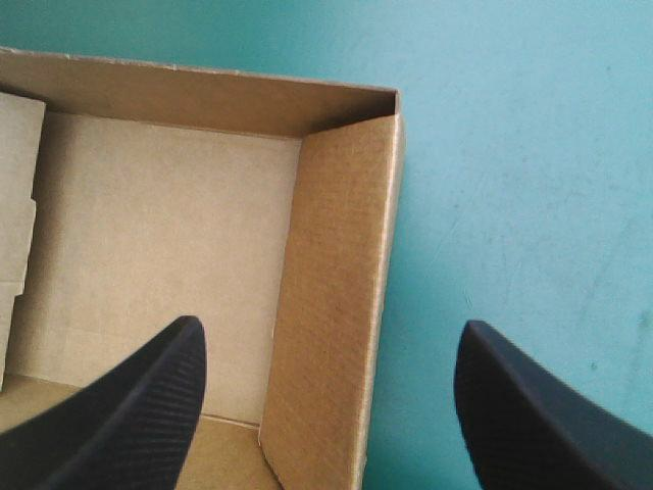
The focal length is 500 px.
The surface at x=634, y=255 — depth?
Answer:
282 mm
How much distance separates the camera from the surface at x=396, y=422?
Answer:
294 mm
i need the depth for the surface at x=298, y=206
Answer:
295 mm
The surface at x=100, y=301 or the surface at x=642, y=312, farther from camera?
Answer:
the surface at x=100, y=301
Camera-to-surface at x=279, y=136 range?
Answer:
314 mm
